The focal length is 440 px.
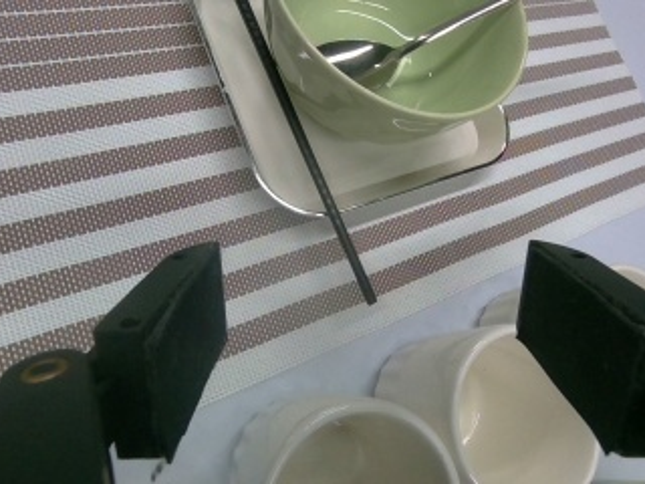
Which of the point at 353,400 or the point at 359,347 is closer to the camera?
the point at 353,400

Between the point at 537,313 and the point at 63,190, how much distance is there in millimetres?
180

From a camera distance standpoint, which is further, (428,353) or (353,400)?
(428,353)

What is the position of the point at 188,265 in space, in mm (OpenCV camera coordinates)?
(-26, 5, 86)

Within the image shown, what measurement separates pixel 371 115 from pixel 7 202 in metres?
0.148

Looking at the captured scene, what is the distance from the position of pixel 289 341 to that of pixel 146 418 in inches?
5.06

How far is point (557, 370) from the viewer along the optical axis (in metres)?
0.088

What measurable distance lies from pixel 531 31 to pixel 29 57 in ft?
0.999

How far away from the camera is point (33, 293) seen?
0.554 ft

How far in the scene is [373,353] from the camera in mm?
206

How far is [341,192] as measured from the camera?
219 millimetres

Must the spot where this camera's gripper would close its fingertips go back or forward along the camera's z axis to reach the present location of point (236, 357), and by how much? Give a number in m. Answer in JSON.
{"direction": "forward", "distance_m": 0.073}

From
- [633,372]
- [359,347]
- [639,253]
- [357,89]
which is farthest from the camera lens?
[639,253]

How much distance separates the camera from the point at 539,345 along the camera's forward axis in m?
0.094

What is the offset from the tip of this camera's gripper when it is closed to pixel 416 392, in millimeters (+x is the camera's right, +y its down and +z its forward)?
(23, 48, 47)

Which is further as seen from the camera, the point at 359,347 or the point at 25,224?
the point at 359,347

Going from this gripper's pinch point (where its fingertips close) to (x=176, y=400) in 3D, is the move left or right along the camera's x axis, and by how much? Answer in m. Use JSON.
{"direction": "left", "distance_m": 0.037}

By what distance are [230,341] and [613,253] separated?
0.244 m

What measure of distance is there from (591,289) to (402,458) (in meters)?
0.101

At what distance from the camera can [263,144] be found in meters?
0.212

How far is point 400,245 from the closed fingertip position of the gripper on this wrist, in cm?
11.5

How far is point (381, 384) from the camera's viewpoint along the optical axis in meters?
0.192

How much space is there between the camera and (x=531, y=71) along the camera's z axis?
293 millimetres

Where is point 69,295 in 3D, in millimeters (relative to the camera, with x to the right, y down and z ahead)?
(-99, 21, 173)

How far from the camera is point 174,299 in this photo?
0.248 feet

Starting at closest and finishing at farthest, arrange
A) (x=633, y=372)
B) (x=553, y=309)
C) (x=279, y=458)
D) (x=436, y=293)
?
1. (x=633, y=372)
2. (x=553, y=309)
3. (x=279, y=458)
4. (x=436, y=293)

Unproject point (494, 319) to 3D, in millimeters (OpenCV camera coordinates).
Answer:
(84, 38, 212)
